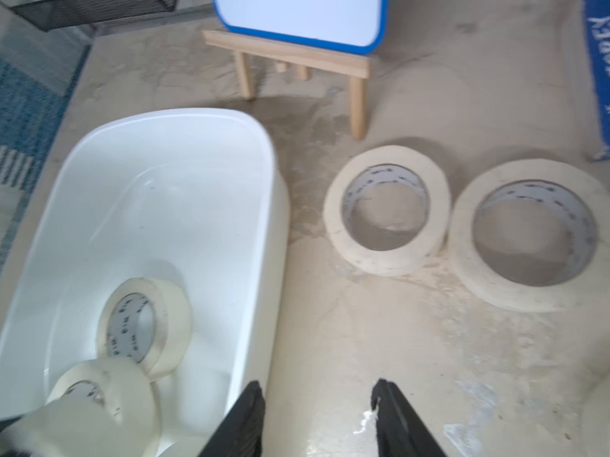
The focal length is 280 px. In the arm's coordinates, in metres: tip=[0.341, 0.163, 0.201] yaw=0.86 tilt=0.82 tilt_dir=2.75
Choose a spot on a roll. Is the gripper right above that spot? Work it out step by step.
Roll: at (551, 183)
Going straight down, the gripper lands at: (384, 360)
Offset right in the picture ≈ 0.142 m
Offset up in the picture ≈ 0.129 m
Picture right, in the arm's axes = (cos(yaw), sin(yaw)) = (cos(0.86), sin(0.86)) = (0.652, 0.758)
Picture up, in the arm's axes = (-sin(yaw), cos(yaw)) = (-0.758, 0.652)
Move = offset right × picture right + offset up × picture up = 0.142 × (0.652, 0.758) + 0.129 × (-0.758, 0.652) = (-0.005, 0.192) m
Target = tip + move = (0.341, 0.163) + (-0.005, 0.192) = (0.336, 0.355) m
Distance to move = √((-0.005)² + 0.192²) = 0.192 m
Lined up (within 0.02 m)? 0.192 ≥ 0.02, so no
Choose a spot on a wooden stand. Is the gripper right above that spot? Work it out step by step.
Wooden stand: at (288, 53)
Going straight down, the gripper lands at: (384, 360)
Offset right in the picture ≈ -0.067 m
Offset up in the picture ≈ 0.271 m
Picture right, in the arm's axes = (cos(yaw), sin(yaw)) = (cos(0.86), sin(0.86)) = (0.652, 0.758)
Picture up, in the arm's axes = (-sin(yaw), cos(yaw)) = (-0.758, 0.652)
Move = offset right × picture right + offset up × picture up = -0.067 × (0.652, 0.758) + 0.271 × (-0.758, 0.652) = (-0.249, 0.126) m
Target = tip + move = (0.341, 0.163) + (-0.249, 0.126) = (0.092, 0.289) m
Distance to move = √((-0.249)² + 0.126²) = 0.279 m
Lined up (within 0.02 m)? 0.279 ≥ 0.02, so no
